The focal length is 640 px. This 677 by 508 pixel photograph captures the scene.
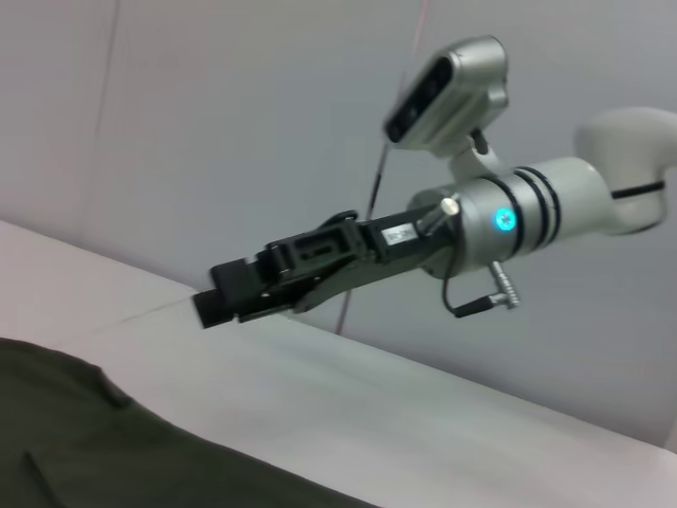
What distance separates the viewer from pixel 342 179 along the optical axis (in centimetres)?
75.8

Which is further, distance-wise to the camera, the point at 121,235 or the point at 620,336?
the point at 121,235

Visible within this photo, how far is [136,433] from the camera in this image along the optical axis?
0.430 m

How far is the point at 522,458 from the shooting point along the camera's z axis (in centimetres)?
56.9

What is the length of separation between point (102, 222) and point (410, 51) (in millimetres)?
449

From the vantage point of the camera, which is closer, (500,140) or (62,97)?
(500,140)

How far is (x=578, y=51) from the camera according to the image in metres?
0.672

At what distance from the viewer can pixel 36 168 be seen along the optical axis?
860 millimetres

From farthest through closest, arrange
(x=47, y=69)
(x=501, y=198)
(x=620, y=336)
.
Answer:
1. (x=47, y=69)
2. (x=620, y=336)
3. (x=501, y=198)

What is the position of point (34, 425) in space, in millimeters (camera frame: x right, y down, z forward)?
(-191, 108, 419)

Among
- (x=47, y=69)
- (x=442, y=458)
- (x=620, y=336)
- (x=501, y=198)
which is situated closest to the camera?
(x=501, y=198)

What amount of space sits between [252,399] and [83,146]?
0.466 metres

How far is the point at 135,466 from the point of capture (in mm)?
401

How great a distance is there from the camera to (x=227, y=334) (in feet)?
2.232

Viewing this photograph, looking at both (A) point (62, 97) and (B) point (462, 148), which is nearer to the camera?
(B) point (462, 148)

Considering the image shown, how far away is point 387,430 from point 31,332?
1.052 feet

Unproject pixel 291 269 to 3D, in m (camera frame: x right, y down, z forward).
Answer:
(-0.024, 0.007, 0.383)

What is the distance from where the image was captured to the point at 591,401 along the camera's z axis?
2.348 ft

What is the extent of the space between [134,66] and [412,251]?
54.1cm

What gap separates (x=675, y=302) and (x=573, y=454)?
0.206 meters

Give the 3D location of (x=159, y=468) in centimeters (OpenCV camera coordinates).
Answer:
(-10.7, 13.1, 40.4)

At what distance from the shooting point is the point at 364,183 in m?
0.751

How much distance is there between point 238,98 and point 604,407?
0.546m
